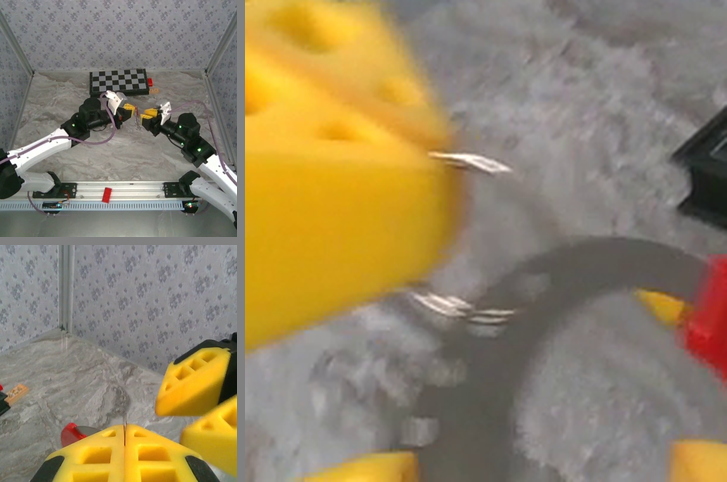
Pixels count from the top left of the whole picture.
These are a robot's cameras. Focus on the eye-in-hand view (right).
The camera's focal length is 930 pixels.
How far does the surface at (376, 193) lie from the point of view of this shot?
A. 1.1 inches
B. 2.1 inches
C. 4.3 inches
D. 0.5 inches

C

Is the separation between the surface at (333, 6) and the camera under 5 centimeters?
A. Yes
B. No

B

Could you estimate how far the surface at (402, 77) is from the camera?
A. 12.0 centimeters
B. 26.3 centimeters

A

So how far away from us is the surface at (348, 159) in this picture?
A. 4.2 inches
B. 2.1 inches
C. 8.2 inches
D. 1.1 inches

A

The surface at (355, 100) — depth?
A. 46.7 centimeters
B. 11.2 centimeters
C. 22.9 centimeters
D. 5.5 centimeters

B

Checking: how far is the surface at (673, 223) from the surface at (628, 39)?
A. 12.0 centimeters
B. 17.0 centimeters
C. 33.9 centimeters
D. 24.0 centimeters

D

